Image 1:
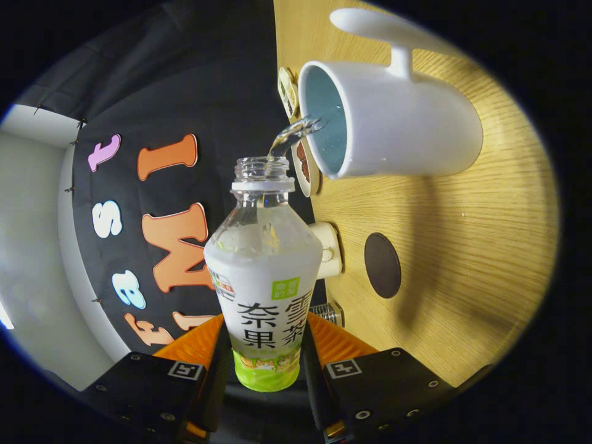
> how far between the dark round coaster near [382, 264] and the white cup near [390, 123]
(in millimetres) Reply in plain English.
The distance is about 231 mm.
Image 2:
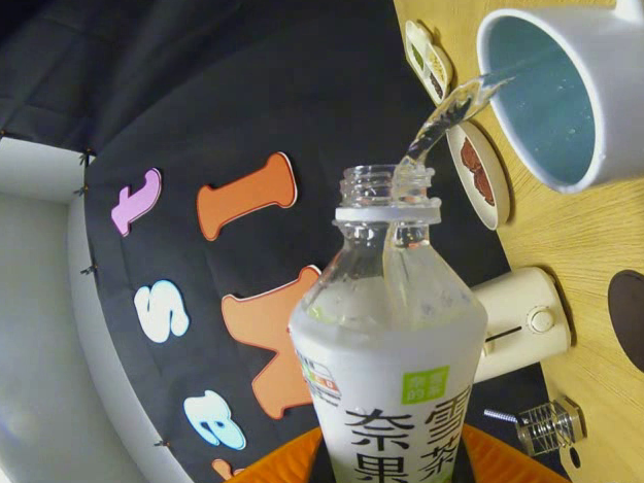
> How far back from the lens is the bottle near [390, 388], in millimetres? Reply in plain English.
Its depth is about 77 mm.
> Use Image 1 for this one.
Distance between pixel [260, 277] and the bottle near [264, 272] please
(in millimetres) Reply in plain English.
Roughly 3 mm in a straight line.
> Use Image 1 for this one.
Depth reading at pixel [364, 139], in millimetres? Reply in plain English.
About 70 mm from the camera.
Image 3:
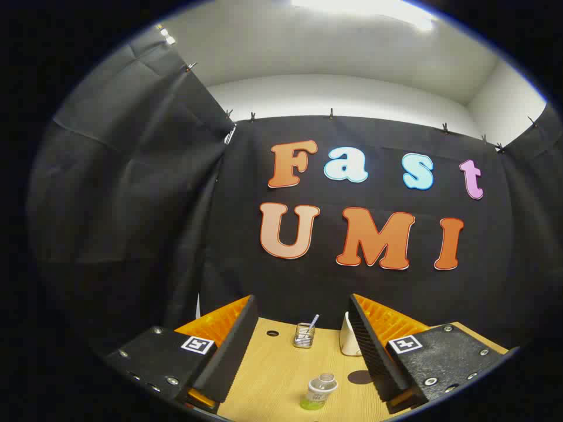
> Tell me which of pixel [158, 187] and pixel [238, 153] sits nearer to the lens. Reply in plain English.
I'd say pixel [158, 187].
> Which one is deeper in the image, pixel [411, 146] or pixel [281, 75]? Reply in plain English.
Farther: pixel [281, 75]
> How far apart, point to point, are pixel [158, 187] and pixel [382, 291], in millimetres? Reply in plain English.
About 1115 mm, straight-line.
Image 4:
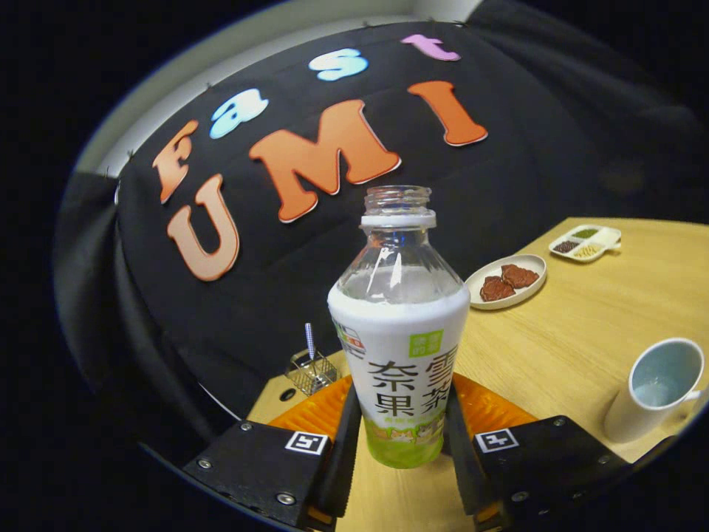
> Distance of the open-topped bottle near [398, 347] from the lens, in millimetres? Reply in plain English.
Somewhere near 80 mm.
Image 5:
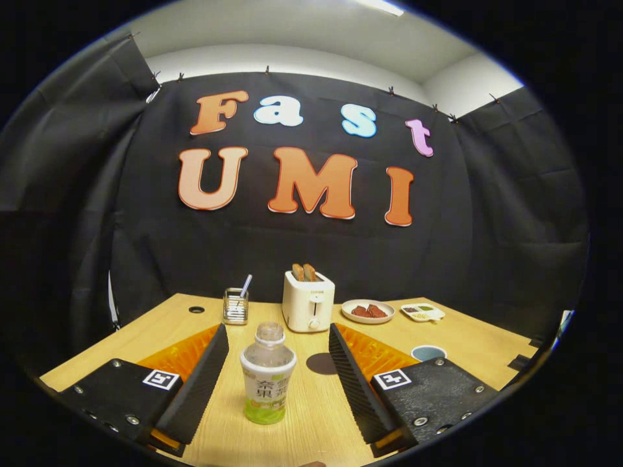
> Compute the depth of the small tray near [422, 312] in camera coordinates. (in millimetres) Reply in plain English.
The camera is 627 mm from the small tray near [422, 312].
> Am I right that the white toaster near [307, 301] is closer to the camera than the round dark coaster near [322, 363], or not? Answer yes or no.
no
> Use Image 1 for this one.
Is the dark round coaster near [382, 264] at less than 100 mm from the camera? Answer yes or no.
no
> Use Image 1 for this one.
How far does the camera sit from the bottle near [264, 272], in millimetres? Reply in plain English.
The depth is 78 mm.
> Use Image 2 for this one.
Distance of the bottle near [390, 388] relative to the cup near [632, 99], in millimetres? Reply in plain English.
Somewhere around 108 mm.
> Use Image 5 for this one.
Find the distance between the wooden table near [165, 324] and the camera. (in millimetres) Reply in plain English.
It's 410 mm away.
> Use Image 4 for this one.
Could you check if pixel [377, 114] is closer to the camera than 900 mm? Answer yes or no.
yes
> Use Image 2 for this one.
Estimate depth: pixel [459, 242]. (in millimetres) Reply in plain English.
Its depth is about 621 mm.
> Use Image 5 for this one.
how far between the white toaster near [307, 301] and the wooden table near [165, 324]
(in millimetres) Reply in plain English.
approx 390 mm
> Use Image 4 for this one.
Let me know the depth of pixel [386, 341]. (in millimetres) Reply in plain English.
The camera is 80 mm from pixel [386, 341].
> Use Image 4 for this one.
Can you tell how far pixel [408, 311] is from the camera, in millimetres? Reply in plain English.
Approximately 77 mm.
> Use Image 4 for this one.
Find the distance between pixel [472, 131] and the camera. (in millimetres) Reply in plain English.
It's 531 mm away.
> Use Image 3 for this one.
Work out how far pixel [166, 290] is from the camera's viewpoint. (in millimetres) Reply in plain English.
Roughly 746 mm.
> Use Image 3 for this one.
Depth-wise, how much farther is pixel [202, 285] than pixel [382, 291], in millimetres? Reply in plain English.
By about 245 mm.
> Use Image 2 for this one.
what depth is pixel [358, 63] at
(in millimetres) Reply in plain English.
Its depth is about 751 mm.
